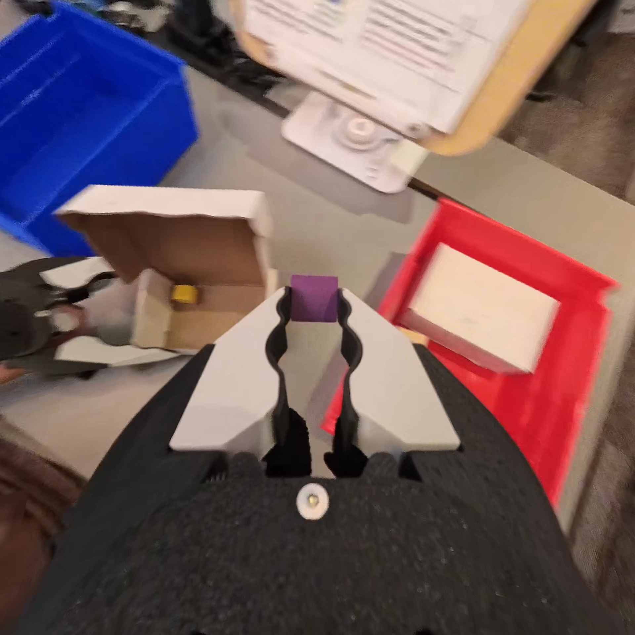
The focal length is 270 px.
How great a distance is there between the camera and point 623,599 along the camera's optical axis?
0.840 metres

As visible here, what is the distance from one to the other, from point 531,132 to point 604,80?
59.8cm

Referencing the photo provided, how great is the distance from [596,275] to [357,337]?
1.167 feet

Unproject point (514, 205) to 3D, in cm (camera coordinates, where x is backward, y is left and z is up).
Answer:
(-43.5, -32.1, 18.3)

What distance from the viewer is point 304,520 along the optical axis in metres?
0.047

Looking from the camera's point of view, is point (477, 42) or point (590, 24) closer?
point (477, 42)

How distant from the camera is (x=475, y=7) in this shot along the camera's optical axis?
0.788ft

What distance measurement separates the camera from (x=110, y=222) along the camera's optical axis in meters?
0.252

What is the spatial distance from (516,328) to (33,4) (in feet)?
3.063

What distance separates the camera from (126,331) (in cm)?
35.9

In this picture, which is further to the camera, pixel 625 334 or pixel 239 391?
pixel 625 334

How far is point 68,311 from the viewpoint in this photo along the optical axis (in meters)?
0.287

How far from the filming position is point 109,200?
0.225 meters

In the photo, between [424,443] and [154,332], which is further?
[154,332]

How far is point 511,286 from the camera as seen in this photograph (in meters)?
0.336

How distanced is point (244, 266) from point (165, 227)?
0.091m

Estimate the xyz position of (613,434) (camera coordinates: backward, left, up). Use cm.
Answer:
(-96.2, -107.1, -42.4)

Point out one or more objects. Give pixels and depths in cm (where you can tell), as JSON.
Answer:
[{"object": "red bin", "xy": [515, 429]}, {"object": "table", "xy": [103, 405], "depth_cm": 33.5}, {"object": "shut white box", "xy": [481, 306], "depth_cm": 33.0}, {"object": "purple cube", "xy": [313, 298], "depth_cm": 14.0}]
